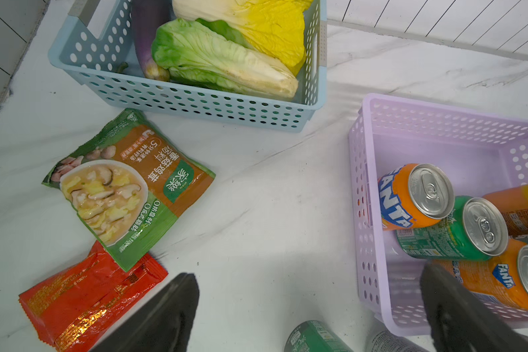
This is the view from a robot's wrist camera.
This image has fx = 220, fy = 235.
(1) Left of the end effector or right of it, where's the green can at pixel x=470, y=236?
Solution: Right.
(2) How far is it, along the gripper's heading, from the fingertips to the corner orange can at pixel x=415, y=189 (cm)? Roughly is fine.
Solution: 13 cm.
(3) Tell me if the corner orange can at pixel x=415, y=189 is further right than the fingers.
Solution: Yep.
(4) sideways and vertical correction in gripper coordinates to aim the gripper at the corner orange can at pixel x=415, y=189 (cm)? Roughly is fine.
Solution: 12 cm to the right / 4 cm down.
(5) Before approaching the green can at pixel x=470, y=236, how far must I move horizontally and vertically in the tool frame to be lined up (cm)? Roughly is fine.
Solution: 17 cm to the right / 8 cm down.
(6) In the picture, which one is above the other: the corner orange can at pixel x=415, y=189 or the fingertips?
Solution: The corner orange can at pixel x=415, y=189.
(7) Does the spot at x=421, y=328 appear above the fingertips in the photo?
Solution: Nope.
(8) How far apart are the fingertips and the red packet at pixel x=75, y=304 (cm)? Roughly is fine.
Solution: 25 cm.
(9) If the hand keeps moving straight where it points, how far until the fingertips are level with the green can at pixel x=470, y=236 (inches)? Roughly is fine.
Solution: 4 in.
